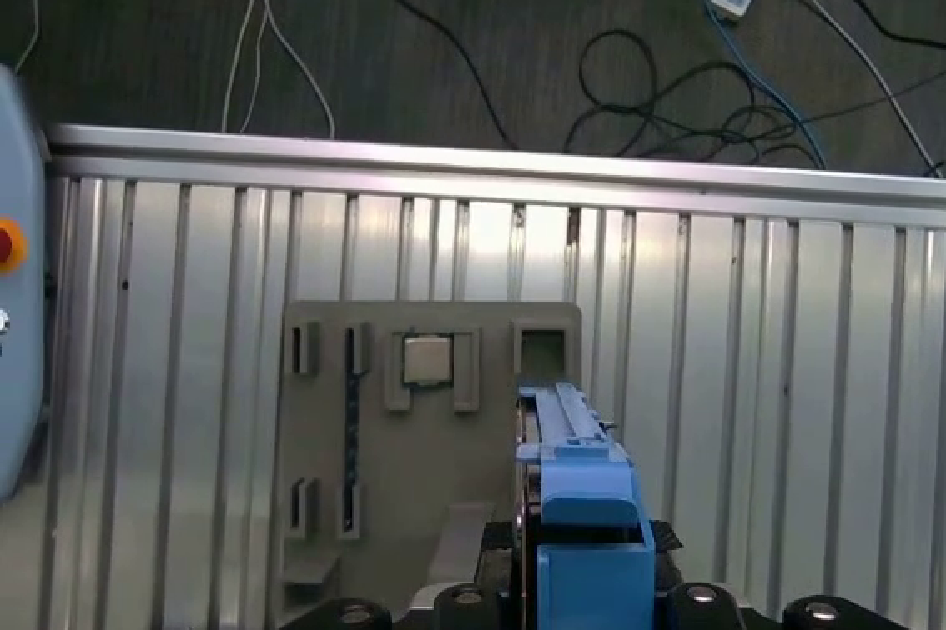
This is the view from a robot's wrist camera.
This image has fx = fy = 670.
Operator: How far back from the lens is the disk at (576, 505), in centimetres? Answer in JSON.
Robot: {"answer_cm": 12.4}
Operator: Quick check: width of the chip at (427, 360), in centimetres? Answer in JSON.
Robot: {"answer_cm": 3.3}
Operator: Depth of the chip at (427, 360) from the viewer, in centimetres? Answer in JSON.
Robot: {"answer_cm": 45.6}
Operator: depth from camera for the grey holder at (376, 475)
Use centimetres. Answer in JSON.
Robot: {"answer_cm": 46.3}
